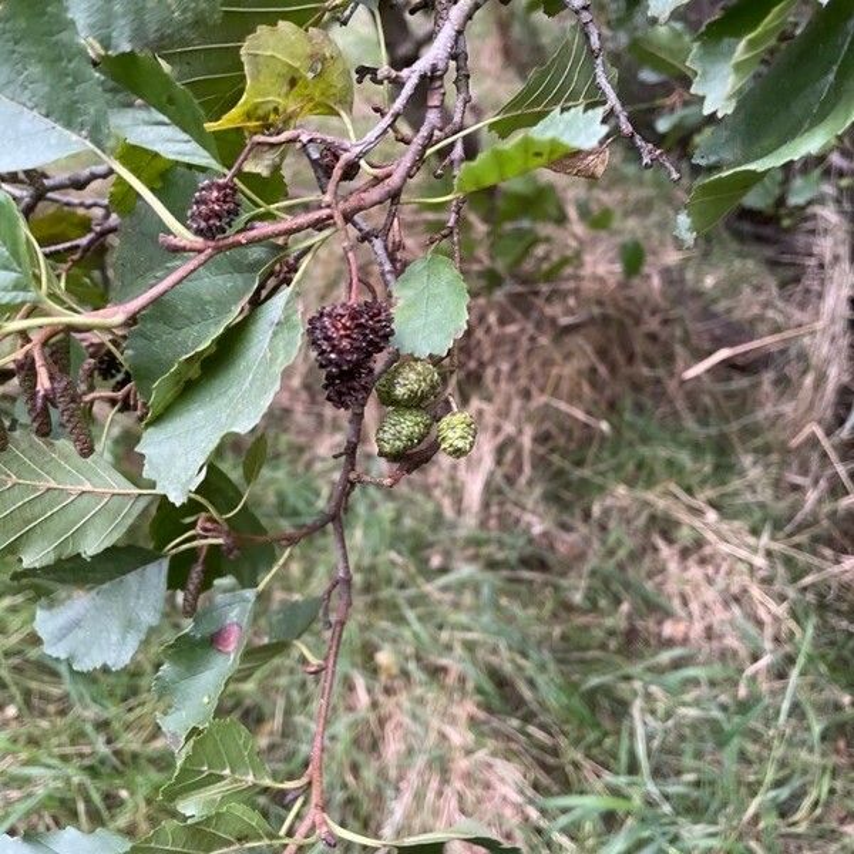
Can you tell how far the yellowing leaf located at (x=289, y=78) is from the camera?
a) 18.9 centimetres b) 35.5 centimetres
Answer:
b
What's the camera's distance to the serrated green leaf located at (x=222, y=396)?
a) 62.4 centimetres b) 204.1 centimetres c) 34.5 centimetres d) 112.8 centimetres
Answer:
c
How far is the point at (x=718, y=40) from the green cone located at (x=409, y=383)?
a) 6.7 centimetres b) 18.7 centimetres c) 31.2 centimetres d) 11.2 centimetres
Answer:
d
What is the depth value of the dark red catkin cluster located at (x=54, y=396)?
a) 72.5 centimetres b) 315.9 centimetres c) 34.7 centimetres d) 151.3 centimetres
Answer:
c
